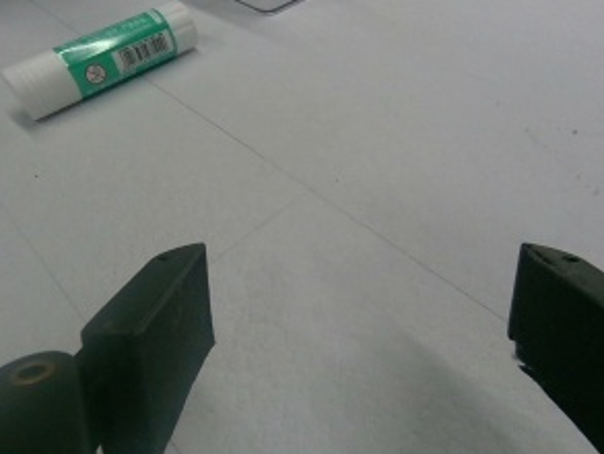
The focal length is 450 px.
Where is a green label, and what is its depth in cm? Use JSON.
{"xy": [108, 56], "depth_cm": 22.0}
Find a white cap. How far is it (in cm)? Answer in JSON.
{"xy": [38, 77], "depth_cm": 20.8}
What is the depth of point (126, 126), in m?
0.212
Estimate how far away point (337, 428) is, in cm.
12.1
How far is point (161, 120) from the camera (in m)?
0.213
